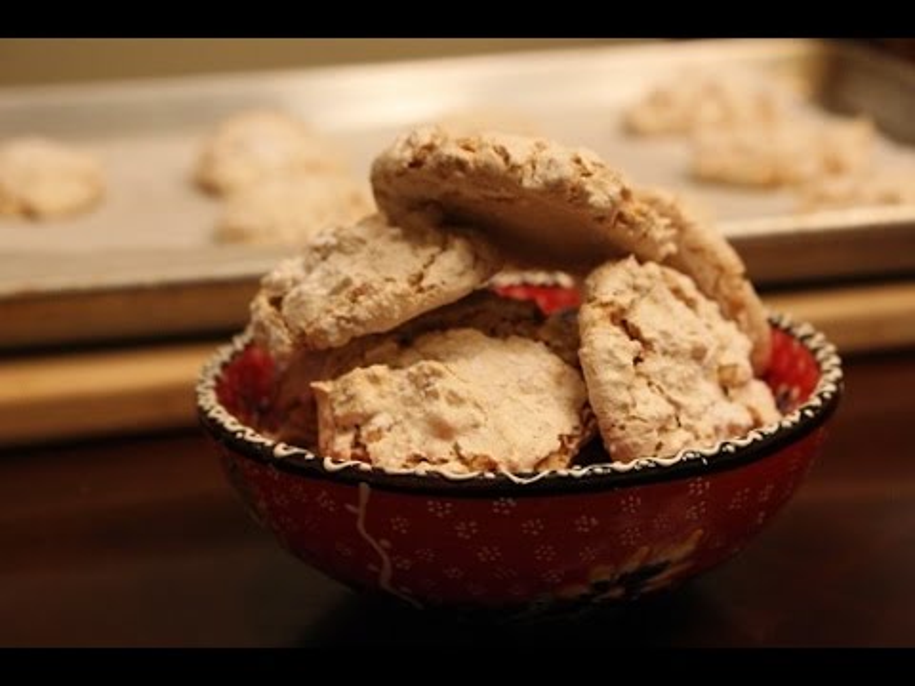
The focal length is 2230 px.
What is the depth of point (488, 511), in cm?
51.1
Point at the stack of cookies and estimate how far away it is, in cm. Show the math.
Pixel: (494, 355)
Edges: (254, 313), (765, 321)
Size in pixels = sqrt((765 - 254)^2 + (321 - 313)^2) = 511 px
Real size ≈ 12.4 cm
Distance = focal length * real size / size in pixels = 2230 * 12.4 / 511 = 54.1 cm
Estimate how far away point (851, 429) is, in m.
0.71
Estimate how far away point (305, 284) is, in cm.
54.9
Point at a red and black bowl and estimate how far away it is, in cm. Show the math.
Pixel: (523, 511)
Edges: (248, 505), (803, 477)
Size in pixels = sqrt((803 - 248)^2 + (505 - 477)^2) = 556 px
Real size ≈ 13.1 cm
Distance = focal length * real size / size in pixels = 2230 * 13.1 / 556 = 52.5 cm
